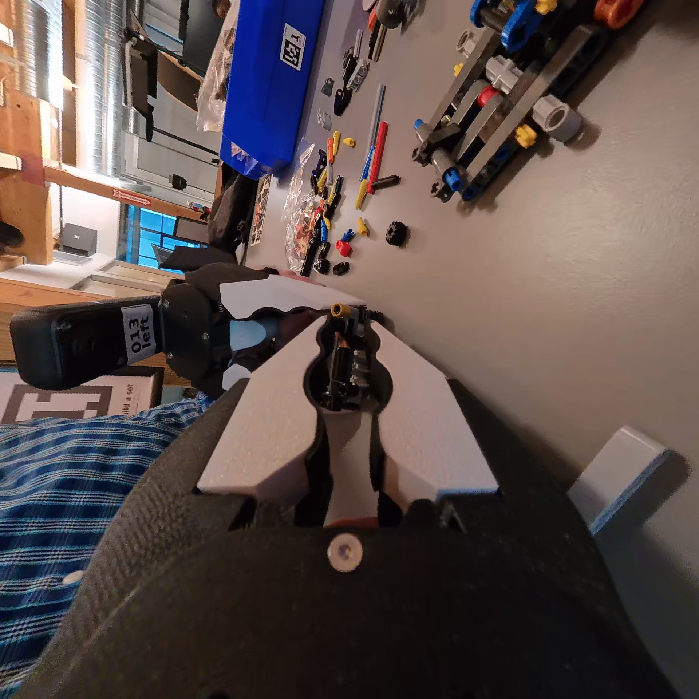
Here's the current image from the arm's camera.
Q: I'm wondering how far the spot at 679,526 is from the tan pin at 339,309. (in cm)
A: ~13.9 cm
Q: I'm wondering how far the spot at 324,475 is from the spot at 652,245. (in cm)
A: ~20.7 cm
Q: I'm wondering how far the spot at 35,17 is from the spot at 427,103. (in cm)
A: ~533.2 cm
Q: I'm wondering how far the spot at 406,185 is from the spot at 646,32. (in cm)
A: ~10.7 cm
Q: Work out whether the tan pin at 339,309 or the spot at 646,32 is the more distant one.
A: The tan pin at 339,309 is deeper.
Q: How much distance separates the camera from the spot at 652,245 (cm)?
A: 7.6 cm from the camera.
